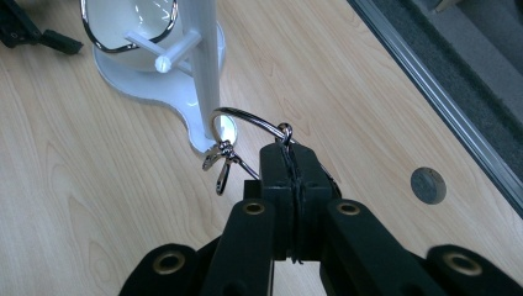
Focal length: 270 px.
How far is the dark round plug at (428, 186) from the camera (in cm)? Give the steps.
True span ≈ 4.8 cm
Opposite edges: (428, 168), (428, 204)
Apparent span = 204 - 168 = 36 px
Distance = focal length × true span / apparent span = 270 × 4.8 / 36 = 36.0 cm
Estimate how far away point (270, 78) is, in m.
0.37
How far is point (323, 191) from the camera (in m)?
0.08
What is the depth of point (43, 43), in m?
0.31
